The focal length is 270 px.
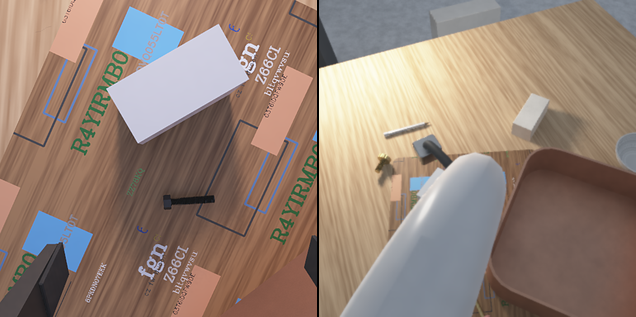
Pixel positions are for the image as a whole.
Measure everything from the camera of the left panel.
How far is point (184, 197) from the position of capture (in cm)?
20.3

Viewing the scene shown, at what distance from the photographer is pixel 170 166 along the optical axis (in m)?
0.20

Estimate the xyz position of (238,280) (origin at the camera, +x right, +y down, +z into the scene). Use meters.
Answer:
(0.061, 0.093, 0.205)

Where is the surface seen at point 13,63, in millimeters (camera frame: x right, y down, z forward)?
(-105, -69, 200)

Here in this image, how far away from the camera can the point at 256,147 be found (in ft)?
0.66

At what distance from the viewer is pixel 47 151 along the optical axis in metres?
0.20

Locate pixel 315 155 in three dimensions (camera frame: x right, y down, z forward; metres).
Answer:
(0.118, -0.002, 0.201)

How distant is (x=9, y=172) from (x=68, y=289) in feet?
0.32

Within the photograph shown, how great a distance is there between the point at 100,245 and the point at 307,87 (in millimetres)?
194

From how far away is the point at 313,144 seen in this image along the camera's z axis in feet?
0.66

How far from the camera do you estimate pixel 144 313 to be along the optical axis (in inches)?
8.10

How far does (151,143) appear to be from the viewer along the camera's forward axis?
0.660 feet

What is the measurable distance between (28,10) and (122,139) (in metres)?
0.12

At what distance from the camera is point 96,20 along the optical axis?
0.20 metres

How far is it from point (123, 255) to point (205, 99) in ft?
0.42

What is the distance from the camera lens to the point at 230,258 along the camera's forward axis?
204 mm
